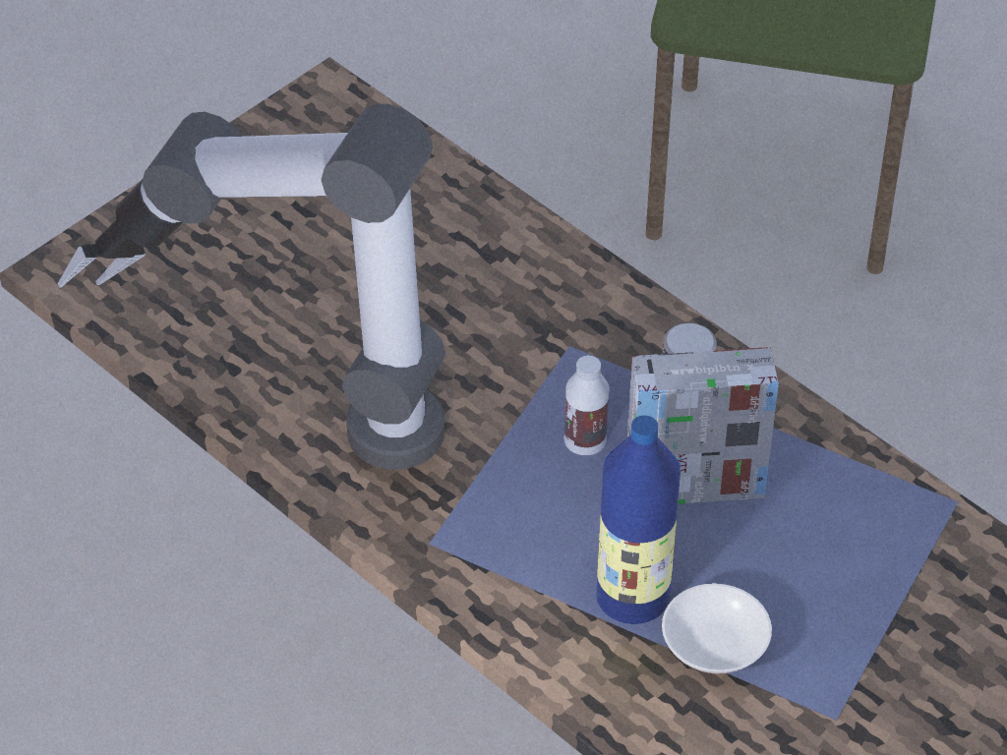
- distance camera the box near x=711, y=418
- Roughly 3.43 m from the viewpoint.
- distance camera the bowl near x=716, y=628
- Roughly 3.41 m from the viewpoint.
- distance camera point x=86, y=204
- Roughly 4.97 m from the viewpoint.
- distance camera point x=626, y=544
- Roughly 3.31 m from the viewpoint.
